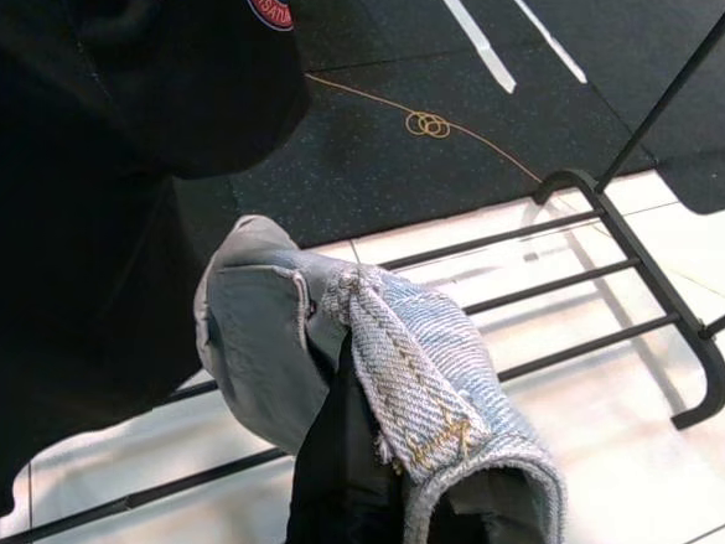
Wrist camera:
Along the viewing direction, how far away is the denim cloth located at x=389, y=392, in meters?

~0.066 metres.

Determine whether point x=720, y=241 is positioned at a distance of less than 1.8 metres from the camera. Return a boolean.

True

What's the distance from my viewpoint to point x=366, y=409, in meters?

~0.067 metres.

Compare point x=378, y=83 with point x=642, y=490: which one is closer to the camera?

Point x=642, y=490.

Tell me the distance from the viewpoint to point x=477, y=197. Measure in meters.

~1.030 metres.

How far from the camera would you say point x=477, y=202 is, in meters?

~1.023 metres.

